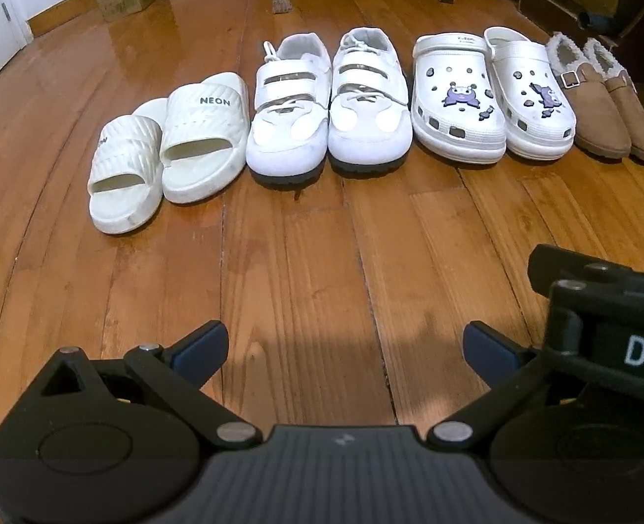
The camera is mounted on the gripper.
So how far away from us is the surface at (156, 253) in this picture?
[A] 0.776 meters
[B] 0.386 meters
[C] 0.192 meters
B
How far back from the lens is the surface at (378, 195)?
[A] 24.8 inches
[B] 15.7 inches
B
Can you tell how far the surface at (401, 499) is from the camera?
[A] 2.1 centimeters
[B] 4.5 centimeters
B
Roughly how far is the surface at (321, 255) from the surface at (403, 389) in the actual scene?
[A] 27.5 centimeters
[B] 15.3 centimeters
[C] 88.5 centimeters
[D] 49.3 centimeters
B
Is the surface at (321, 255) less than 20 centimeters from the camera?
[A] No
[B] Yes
A
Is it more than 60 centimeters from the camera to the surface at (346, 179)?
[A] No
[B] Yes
A
